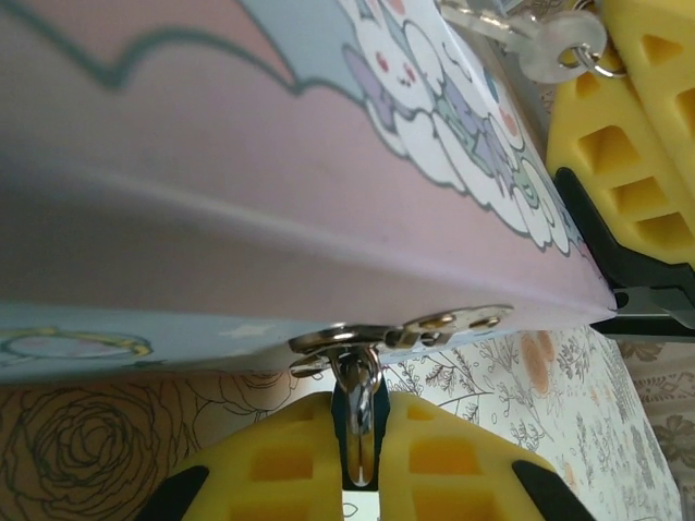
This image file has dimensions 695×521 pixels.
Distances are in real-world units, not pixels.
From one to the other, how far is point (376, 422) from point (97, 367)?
4.8 cm

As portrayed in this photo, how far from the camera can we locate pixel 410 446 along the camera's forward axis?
6.9 cm

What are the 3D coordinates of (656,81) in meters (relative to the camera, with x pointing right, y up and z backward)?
(0.055, 0.032, -0.074)

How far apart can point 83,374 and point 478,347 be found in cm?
18.6

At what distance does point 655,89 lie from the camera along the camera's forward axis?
0.075 meters

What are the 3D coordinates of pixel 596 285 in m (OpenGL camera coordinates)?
(0.061, -0.006, -0.103)

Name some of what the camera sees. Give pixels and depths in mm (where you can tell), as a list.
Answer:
- tin (217, 162)
- key (522, 37): 79 mm

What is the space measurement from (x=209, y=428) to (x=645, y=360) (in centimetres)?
63.6

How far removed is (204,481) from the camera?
0.199ft

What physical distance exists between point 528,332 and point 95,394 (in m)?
0.270

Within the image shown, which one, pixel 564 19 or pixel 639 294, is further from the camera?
pixel 639 294

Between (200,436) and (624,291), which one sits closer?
(200,436)

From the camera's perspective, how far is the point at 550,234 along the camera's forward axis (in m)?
0.084

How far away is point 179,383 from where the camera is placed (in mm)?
93

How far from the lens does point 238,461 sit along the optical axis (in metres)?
0.067

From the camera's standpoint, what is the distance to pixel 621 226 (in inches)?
3.91

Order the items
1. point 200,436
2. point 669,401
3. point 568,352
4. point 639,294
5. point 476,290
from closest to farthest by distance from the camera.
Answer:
point 476,290
point 200,436
point 639,294
point 568,352
point 669,401

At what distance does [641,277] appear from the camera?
0.339ft
